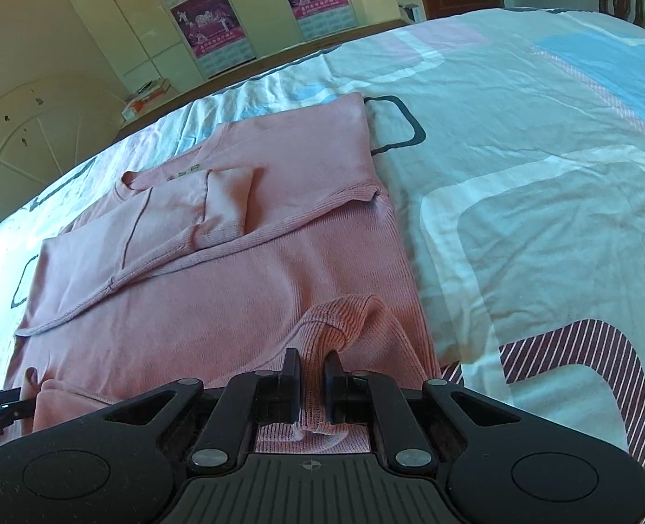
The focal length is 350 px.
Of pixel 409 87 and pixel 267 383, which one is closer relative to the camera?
pixel 267 383

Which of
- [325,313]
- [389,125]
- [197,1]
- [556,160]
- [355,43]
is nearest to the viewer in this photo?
[325,313]

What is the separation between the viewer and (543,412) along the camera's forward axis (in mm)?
144

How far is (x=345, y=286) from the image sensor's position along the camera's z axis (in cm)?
22.6

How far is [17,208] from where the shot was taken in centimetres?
104.1

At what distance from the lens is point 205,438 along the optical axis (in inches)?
2.37

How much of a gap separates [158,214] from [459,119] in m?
0.322

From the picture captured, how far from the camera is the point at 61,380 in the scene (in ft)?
0.817

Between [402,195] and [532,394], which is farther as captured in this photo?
[402,195]

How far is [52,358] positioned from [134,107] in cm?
227.7

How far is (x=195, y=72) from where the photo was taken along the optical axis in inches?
84.59

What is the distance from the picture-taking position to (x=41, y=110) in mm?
1227

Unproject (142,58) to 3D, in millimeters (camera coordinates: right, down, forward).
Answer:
(-1303, -1509, 1973)

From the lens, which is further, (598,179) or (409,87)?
(409,87)

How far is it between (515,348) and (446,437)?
0.132m

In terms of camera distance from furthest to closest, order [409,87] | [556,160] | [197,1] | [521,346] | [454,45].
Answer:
[197,1] → [454,45] → [409,87] → [556,160] → [521,346]

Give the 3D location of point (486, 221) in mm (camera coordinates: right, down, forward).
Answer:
(116, -30, 225)

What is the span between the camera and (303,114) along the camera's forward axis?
1.235 feet

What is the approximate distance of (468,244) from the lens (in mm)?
220

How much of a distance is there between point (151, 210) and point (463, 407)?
0.371 meters

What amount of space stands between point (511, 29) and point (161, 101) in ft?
7.582

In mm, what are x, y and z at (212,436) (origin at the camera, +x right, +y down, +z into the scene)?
(-22, 35, 61)

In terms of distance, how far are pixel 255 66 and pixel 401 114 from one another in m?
1.763
